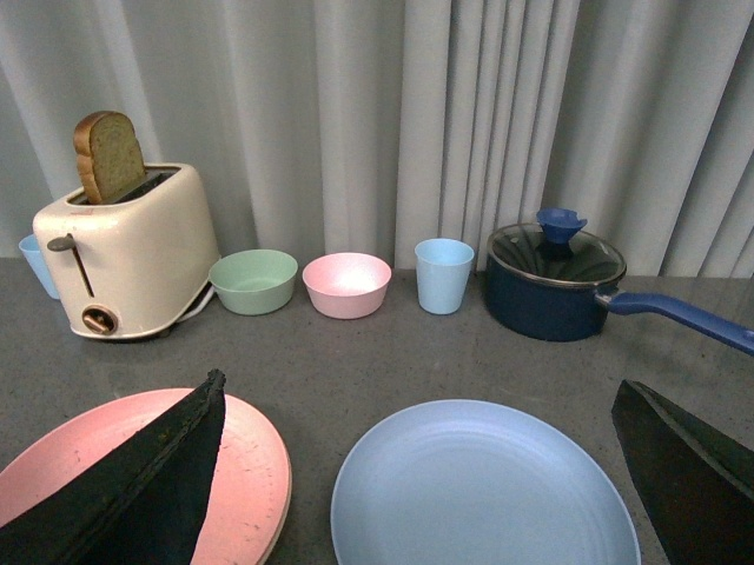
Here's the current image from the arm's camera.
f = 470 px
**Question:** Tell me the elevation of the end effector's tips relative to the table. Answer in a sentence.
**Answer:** The tips are 280 millimetres up.

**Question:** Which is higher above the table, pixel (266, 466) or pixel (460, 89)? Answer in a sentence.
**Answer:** It's pixel (460, 89).

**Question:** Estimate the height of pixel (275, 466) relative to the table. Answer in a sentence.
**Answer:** Its height is 26 millimetres.

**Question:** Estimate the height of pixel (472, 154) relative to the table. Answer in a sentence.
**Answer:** It's 183 millimetres up.

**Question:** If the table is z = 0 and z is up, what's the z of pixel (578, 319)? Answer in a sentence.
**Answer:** Its height is 35 millimetres.

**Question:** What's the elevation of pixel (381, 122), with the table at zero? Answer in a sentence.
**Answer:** It's 217 millimetres up.

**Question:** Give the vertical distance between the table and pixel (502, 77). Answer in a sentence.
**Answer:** It's 279 millimetres up.

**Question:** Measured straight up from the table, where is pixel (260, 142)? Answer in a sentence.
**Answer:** It's 193 millimetres up.

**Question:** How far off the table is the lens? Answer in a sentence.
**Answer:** The camera is at 351 millimetres.

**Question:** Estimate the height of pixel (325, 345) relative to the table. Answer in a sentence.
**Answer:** Its height is 0 millimetres.

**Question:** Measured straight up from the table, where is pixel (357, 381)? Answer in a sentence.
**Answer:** It's 0 millimetres up.

